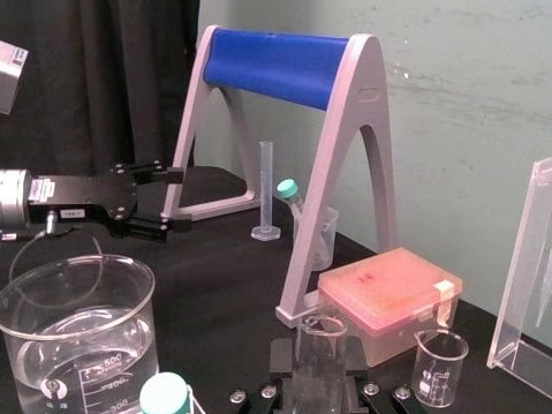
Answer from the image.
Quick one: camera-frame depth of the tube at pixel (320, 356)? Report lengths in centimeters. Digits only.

15.6

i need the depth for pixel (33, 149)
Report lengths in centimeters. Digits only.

119.0

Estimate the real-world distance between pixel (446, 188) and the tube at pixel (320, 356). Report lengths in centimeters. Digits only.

70.8

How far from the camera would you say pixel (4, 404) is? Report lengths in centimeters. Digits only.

36.0

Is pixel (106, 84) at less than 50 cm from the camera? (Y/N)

N

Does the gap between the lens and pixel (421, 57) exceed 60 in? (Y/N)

N

